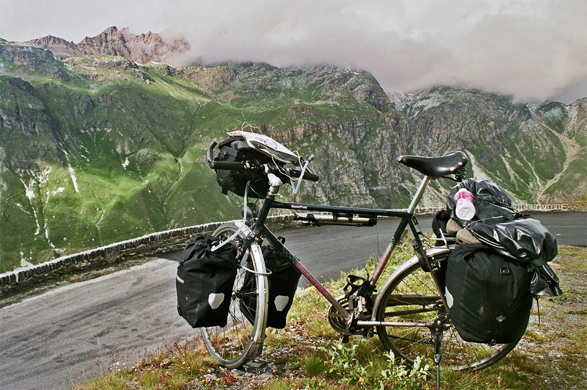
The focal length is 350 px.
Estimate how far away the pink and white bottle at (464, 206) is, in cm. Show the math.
Edge pixels: (464, 187), (466, 220)
Actual size ≈ 28.1 cm
Size in the image = √((466 − 464)² + (220 − 187)²) = 33 px
Depth = focal length × actual size / size in the image = 350 × 28.1 / 33 = 298.0 cm
